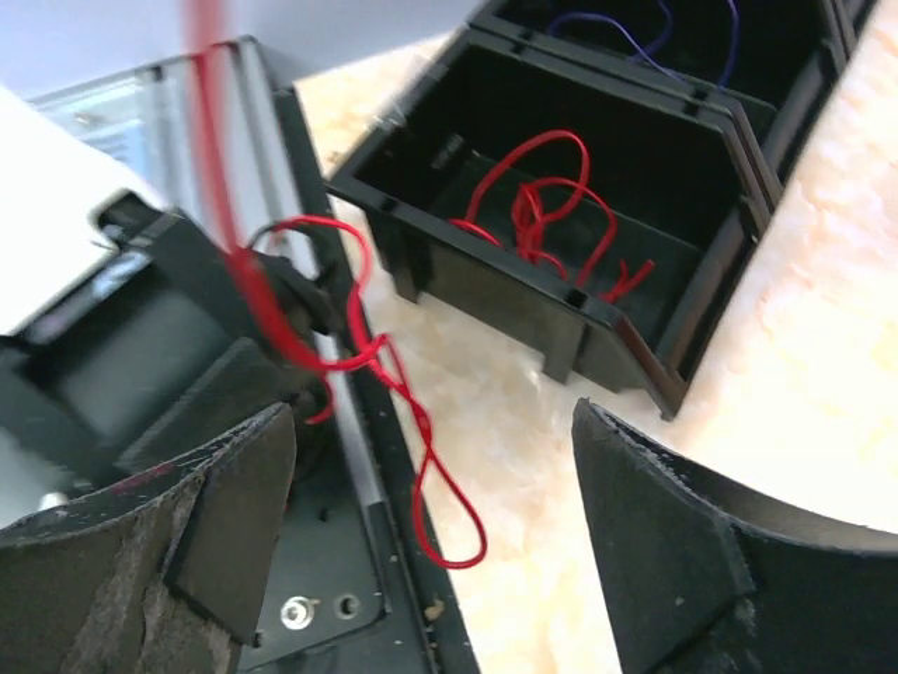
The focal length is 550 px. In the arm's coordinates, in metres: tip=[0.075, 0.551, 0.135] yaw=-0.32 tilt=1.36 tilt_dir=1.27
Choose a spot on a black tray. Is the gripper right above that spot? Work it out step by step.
Black tray: at (693, 211)
Spot straight below the gripper: (458, 507)
Gap right in the image ≈ 0.125 m
Gap up in the image ≈ 0.138 m
Image right, in the arm's axes = (cos(yaw), sin(yaw)) = (cos(-0.32), sin(-0.32)) = (0.949, -0.315)
Image up, in the arm's axes = (-sin(yaw), cos(yaw)) = (0.315, 0.949)
Move = gap right × image right + gap up × image up = 0.125 × (0.949, -0.315) + 0.138 × (0.315, 0.949) = (0.162, 0.092) m
Goal = tip + move = (0.075, 0.551) + (0.162, 0.092) = (0.237, 0.643) m
Distance to move = √(0.162² + 0.092²) = 0.186 m
Lined up (within 0.02 m)? 0.186 ≥ 0.02, so no
